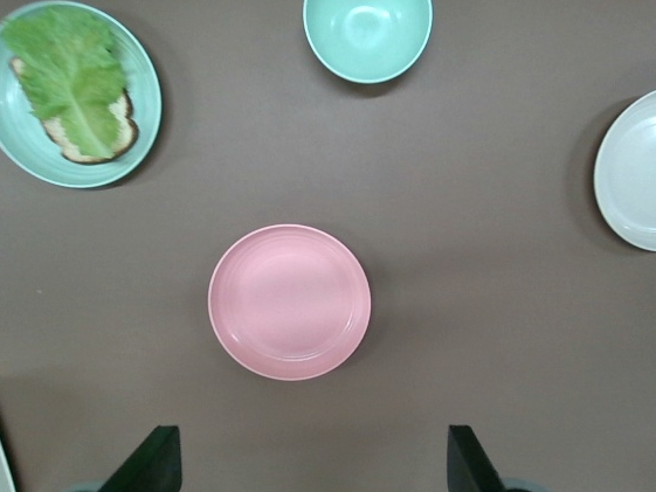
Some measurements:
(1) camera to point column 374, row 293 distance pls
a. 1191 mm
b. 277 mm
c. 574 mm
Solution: c. 574 mm
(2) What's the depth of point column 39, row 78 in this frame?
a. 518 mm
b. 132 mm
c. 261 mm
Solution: a. 518 mm
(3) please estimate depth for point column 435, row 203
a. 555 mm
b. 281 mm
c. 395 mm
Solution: a. 555 mm
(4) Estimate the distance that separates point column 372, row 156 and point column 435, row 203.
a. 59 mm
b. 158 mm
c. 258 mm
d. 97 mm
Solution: d. 97 mm
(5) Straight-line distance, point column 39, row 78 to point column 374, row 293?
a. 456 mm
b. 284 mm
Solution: a. 456 mm
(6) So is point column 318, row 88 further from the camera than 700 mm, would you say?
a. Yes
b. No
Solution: b. No
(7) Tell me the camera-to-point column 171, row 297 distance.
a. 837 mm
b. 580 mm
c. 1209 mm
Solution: b. 580 mm
